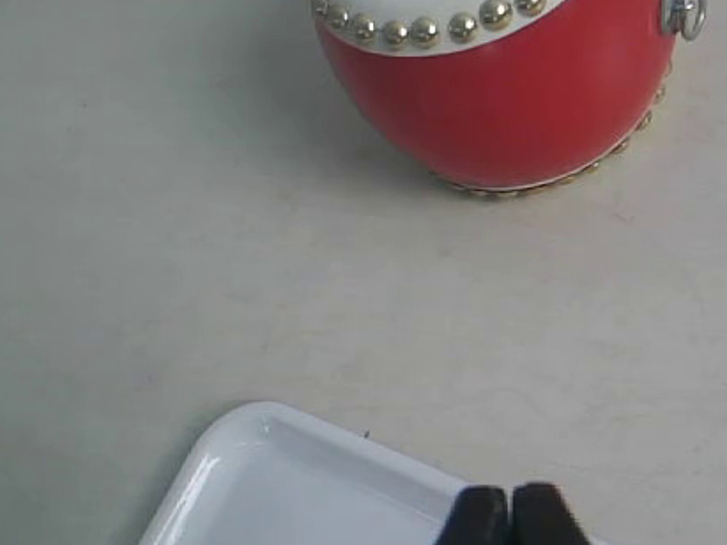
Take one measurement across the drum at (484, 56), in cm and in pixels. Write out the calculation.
Actual span ≈ 12.7 cm
Opposite edges: (328, 56), (669, 56)
Apparent span = 669 - 328 = 341 px
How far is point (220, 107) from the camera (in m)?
0.449
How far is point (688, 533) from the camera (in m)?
0.282
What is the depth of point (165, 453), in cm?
36.5
